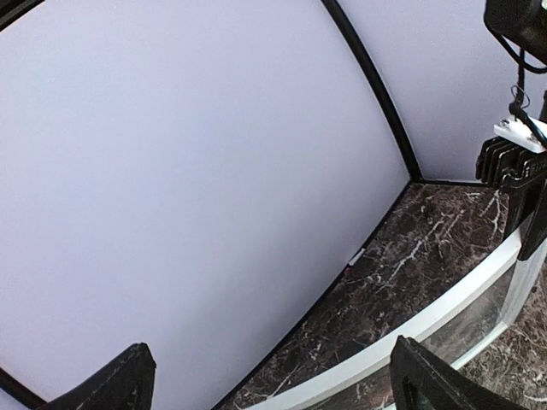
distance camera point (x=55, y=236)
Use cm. 43.5 centimeters
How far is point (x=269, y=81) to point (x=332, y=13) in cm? 32.9 centimeters
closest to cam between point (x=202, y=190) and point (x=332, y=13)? point (x=202, y=190)
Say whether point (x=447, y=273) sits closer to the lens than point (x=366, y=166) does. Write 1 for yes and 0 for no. 1
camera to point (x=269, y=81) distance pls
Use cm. 62.5 centimeters
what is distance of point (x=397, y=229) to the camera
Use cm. 75.3 centimeters
